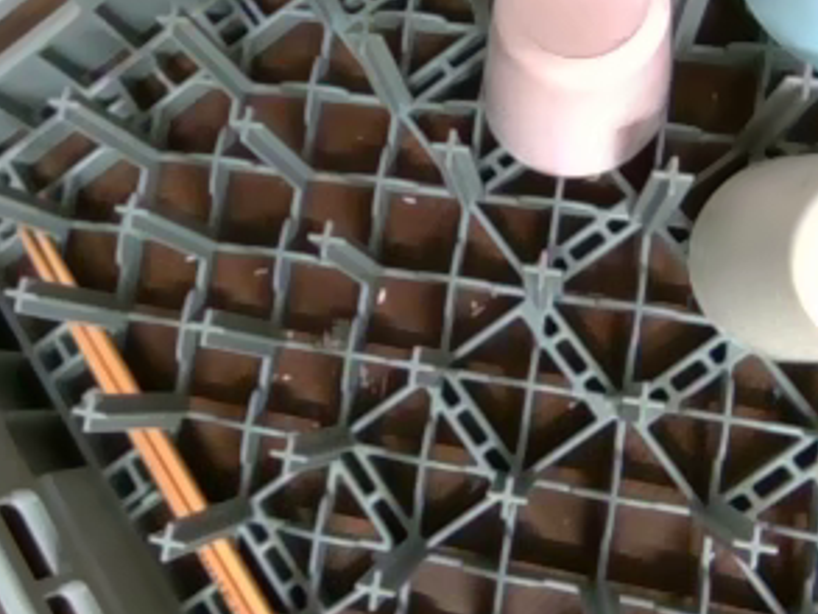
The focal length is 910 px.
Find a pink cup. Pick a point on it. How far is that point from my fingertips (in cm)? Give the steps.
Where the fingertips would meet: pixel (364, 576), depth: about 9.5 cm
Pink cup: pixel (582, 6), depth: about 29.5 cm
Ahead = object depth - fingertip depth = 29.5 - 9.5 = 20.0 cm
Right of the fingertips: about 7.1 cm
Down from the fingertips: about -11.2 cm
Straight-line distance = sqrt(ahead^2 + right^2 + down^2) = sqrt(20.0^2 + 7.1^2 + (-11.2)^2) = 24.0 cm
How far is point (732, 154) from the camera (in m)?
0.37
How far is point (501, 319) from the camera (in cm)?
37.5
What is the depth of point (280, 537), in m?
0.38
